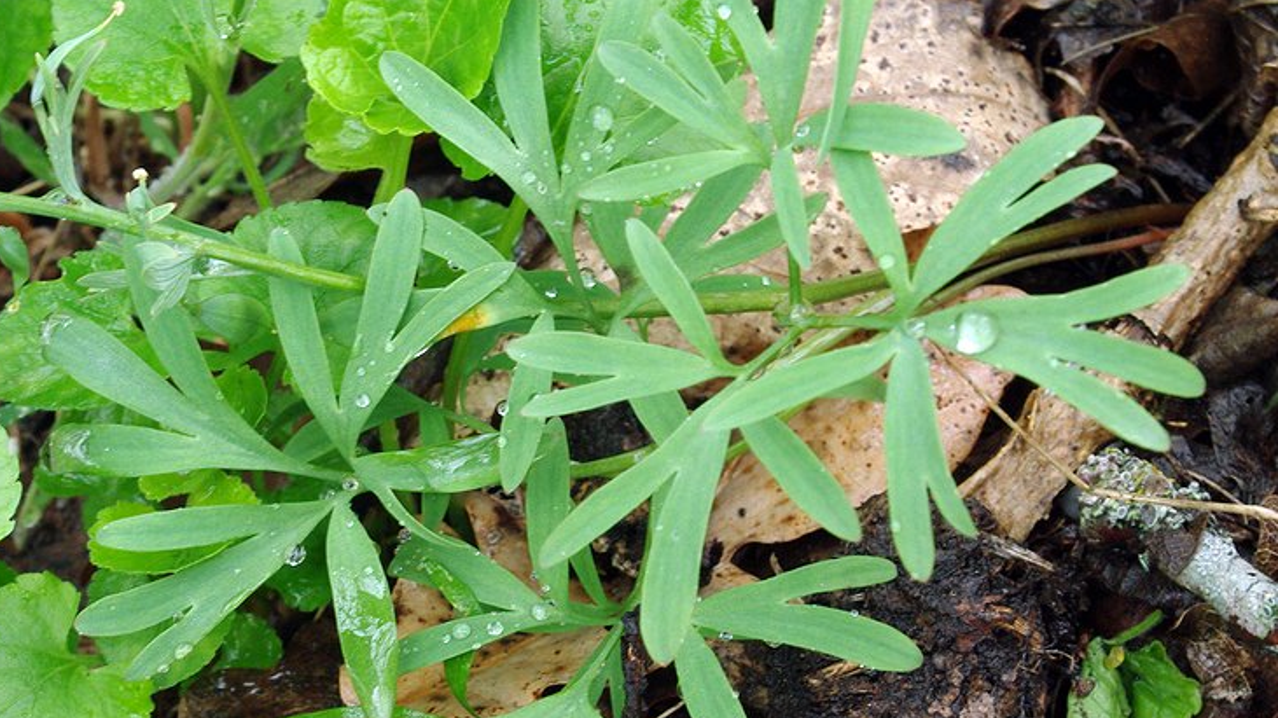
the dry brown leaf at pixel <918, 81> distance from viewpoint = 230 mm
